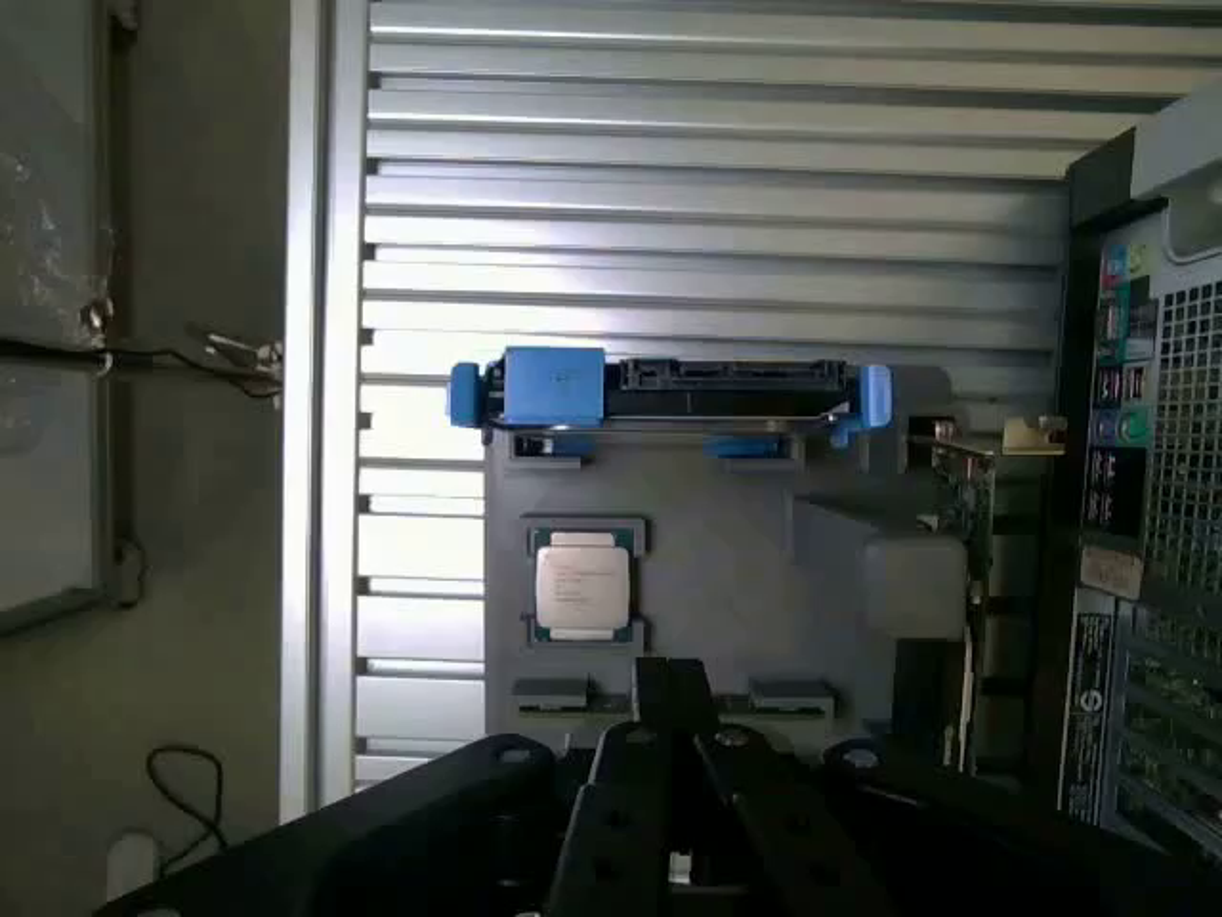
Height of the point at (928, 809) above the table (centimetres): 27
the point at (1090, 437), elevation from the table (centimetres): 2
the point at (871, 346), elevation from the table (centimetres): 0
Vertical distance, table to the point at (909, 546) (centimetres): 15
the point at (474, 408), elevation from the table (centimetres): 16
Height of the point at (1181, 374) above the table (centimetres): 7
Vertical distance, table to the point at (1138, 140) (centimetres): 6
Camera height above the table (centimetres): 36
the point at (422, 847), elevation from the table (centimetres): 27
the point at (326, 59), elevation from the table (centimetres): 0
